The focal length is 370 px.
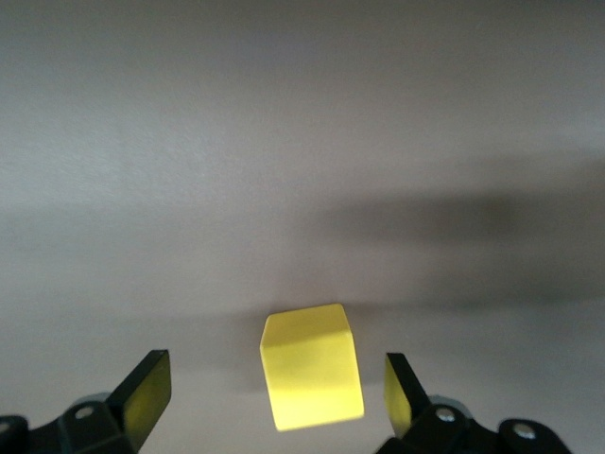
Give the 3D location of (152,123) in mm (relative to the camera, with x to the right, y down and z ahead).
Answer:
(-94, -65, 225)

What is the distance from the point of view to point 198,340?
0.24 meters

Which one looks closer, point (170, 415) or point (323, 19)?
point (323, 19)

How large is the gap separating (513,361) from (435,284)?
0.08 metres

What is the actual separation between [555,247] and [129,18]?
303 mm

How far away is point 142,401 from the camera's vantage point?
124 millimetres

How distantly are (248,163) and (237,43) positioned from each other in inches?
2.82

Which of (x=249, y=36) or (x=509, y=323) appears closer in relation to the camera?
(x=249, y=36)

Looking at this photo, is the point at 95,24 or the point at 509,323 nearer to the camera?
the point at 95,24

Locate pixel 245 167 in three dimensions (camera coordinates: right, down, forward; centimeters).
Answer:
(-3.7, -3.8, 22.8)

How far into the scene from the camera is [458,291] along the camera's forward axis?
0.24 meters

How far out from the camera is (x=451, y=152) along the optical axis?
0.749 feet

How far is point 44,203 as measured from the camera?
9.04 inches

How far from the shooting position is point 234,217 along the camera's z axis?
0.23m

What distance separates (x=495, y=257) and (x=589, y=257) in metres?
0.06

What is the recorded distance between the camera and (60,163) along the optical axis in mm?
227

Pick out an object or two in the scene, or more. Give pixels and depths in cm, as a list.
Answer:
- yellow block [312,378]: 19.2 cm

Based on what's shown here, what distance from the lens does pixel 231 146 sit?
8.93 inches
